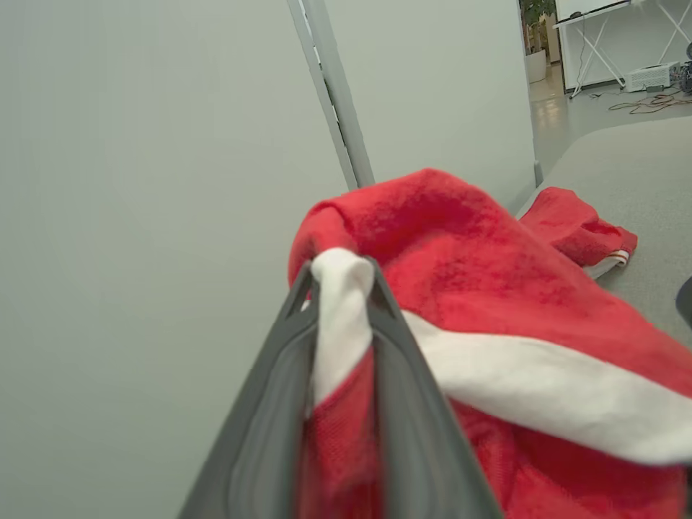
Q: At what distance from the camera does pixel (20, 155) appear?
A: approx. 333 mm
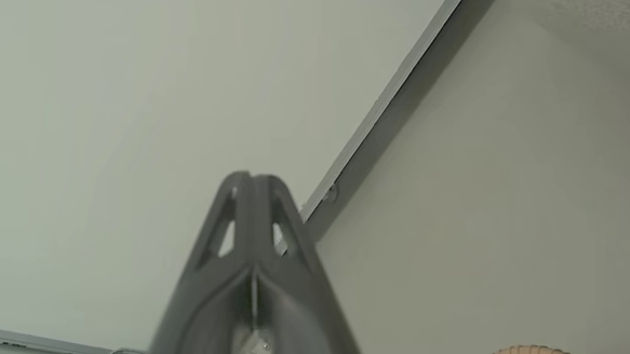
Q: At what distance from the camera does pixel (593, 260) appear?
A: approx. 535 mm
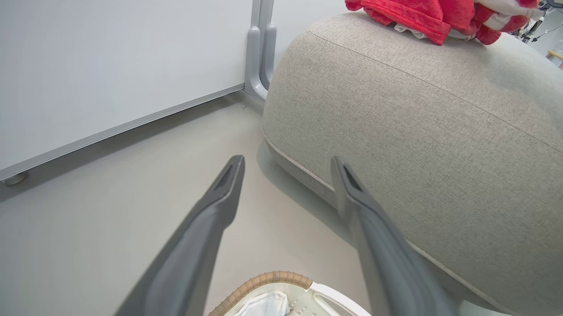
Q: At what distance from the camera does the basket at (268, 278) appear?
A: approx. 226 mm
